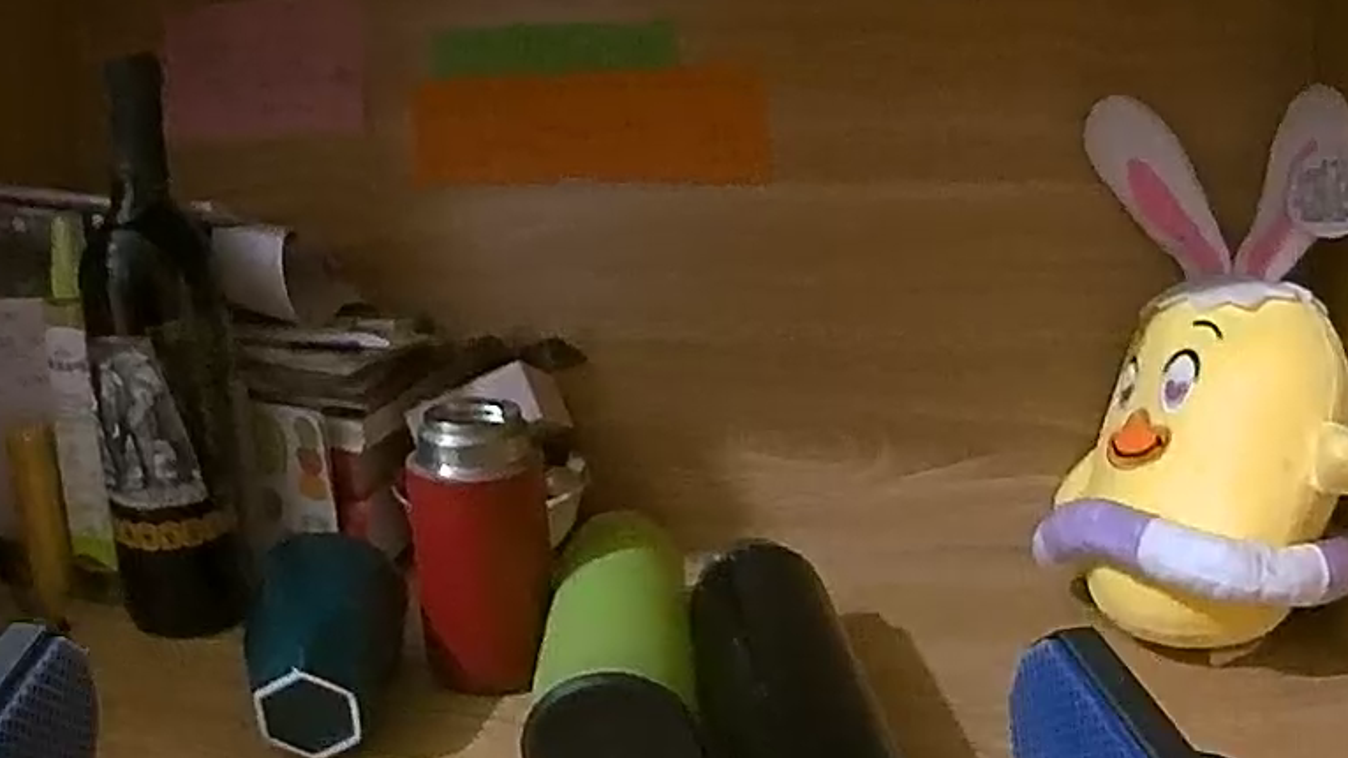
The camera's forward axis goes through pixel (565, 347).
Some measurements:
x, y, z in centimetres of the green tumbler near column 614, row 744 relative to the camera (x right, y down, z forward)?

(2.4, 14.7, 36.9)

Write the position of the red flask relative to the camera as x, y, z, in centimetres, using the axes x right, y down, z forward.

(-3.0, 6.9, 45.1)

